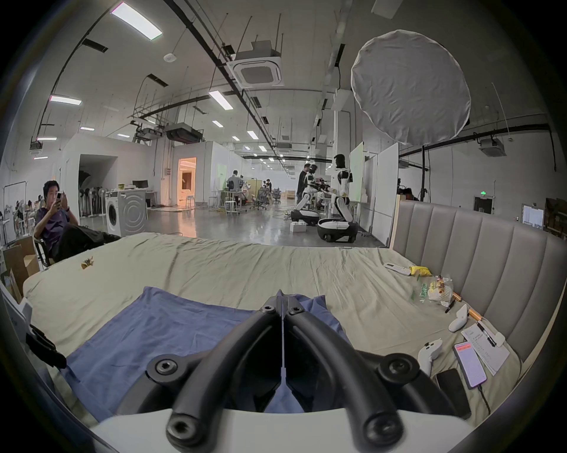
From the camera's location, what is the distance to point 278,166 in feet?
23.755

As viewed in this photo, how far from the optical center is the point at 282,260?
2.680ft

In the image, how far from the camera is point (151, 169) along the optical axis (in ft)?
18.877

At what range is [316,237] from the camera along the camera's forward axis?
312.7 cm

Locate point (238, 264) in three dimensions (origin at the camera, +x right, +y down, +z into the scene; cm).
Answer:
(-21.1, 17.2, 74.4)

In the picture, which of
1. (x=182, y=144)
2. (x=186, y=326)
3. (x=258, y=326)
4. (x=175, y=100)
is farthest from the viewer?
(x=182, y=144)

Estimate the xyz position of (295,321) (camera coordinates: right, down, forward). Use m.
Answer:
(0.006, 0.051, 0.080)

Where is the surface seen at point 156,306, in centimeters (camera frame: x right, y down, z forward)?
(-37.1, 23.4, 36.0)

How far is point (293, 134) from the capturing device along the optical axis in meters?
7.152

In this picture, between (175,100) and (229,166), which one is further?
(229,166)

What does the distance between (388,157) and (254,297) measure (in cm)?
312.1

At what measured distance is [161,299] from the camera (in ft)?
1.291

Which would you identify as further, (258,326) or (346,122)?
(346,122)

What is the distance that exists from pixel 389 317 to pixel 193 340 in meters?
0.540

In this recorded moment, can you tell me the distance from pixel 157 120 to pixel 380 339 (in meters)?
8.889

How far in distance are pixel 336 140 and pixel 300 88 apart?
2.513 m

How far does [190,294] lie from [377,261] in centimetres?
88.6

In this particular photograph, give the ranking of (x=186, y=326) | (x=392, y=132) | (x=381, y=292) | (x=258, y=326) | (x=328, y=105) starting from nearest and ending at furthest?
(x=258, y=326) → (x=186, y=326) → (x=381, y=292) → (x=392, y=132) → (x=328, y=105)

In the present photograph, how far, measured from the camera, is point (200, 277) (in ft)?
1.922

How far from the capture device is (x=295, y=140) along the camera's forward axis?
23.673 feet

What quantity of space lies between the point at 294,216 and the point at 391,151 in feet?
8.634

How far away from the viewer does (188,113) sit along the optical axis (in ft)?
17.825

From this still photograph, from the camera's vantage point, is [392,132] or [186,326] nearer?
[186,326]
